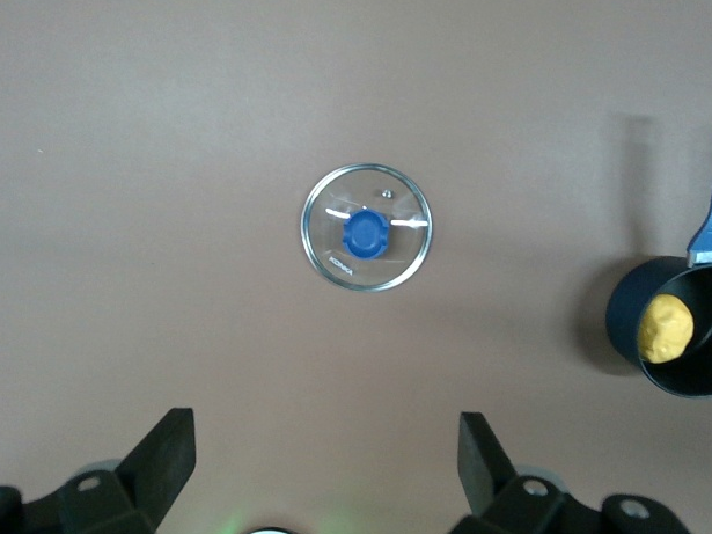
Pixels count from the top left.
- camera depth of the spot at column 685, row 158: 57cm
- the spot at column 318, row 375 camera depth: 65cm
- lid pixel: column 366, row 228
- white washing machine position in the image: white washing machine not visible
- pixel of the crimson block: crimson block not found
